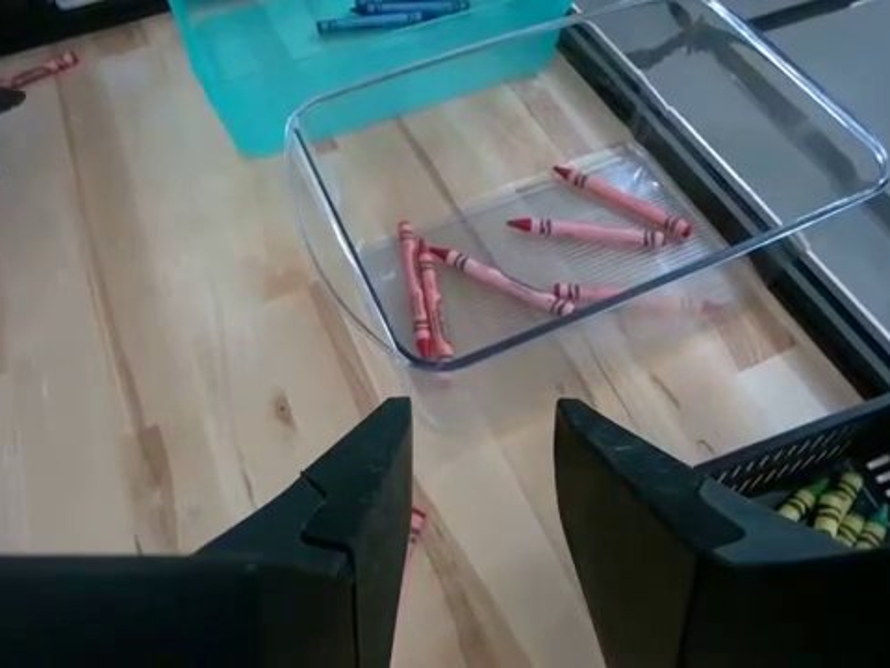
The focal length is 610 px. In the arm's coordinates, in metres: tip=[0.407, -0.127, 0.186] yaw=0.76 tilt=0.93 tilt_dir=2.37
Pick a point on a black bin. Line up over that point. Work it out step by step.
Black bin: at (850, 494)
Spot straight below the gripper: (477, 600)
Gap right in the picture ≈ 0.174 m
Gap up in the picture ≈ 0.043 m
Picture right, in the arm's axes = (cos(yaw), sin(yaw)) = (cos(0.76), sin(0.76)) = (0.725, 0.689)
Picture up, in the arm's axes = (-sin(yaw), cos(yaw)) = (-0.689, 0.725)
Move = gap right × picture right + gap up × picture up = 0.174 × (0.725, 0.689) + 0.043 × (-0.689, 0.725) = (0.097, 0.151) m
Target = tip + move = (0.407, -0.127) + (0.097, 0.151) = (0.504, 0.024) m
Length of the move = √(0.097² + 0.151²) = 0.179 m
Already lined up (within 0.02 m)? 0.179 ≥ 0.02, so no
